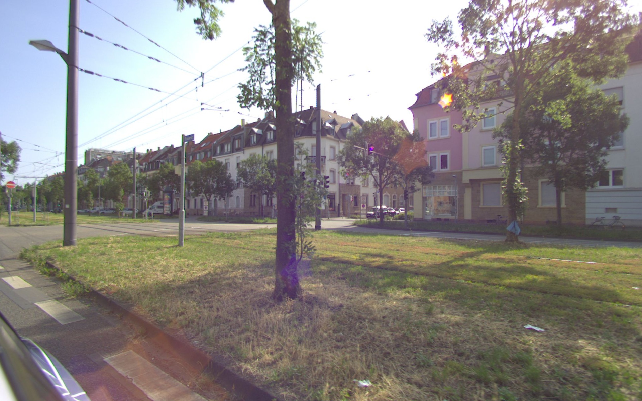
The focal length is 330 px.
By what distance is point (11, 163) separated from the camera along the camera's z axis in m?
34.6

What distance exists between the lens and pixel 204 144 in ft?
256

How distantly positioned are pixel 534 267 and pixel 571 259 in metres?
2.42

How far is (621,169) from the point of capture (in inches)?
1011

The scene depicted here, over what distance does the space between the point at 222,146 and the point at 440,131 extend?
4278 cm

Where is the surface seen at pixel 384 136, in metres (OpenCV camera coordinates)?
(5.69, -5.11, 27.89)

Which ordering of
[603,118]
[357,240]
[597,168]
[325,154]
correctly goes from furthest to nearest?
[325,154] > [597,168] > [603,118] > [357,240]

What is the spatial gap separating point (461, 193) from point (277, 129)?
33.1 meters

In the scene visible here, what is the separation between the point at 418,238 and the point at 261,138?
45.7 m

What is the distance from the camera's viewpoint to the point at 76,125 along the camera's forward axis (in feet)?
34.9

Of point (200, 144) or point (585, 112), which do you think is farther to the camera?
point (200, 144)

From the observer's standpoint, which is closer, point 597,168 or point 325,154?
point 597,168

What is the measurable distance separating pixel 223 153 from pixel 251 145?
9.18 meters

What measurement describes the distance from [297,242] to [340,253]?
4.00 meters

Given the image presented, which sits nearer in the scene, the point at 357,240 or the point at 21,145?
the point at 357,240

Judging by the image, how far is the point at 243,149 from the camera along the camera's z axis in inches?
2329

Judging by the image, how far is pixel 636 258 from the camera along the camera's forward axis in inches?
350

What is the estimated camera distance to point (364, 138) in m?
29.6

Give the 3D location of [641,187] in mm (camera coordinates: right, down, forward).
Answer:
(24196, -872, 24769)

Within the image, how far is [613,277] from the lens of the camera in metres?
6.20

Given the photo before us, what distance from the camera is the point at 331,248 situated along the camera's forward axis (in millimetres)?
11192

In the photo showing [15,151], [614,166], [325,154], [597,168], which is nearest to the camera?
[597,168]

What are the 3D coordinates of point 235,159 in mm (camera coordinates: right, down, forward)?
(-14779, -7114, 61145)
